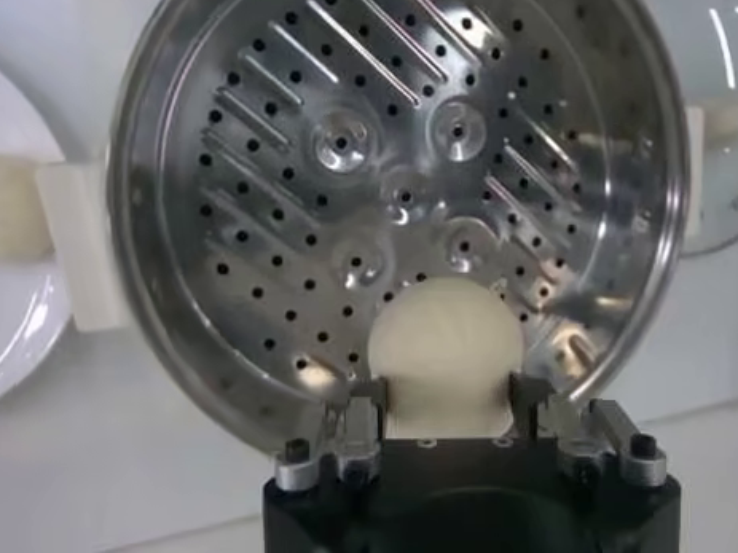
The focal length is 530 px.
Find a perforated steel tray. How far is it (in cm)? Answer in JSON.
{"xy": [389, 128], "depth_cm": 31.4}
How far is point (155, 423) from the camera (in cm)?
46.1
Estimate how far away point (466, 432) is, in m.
0.226
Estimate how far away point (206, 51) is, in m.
0.273
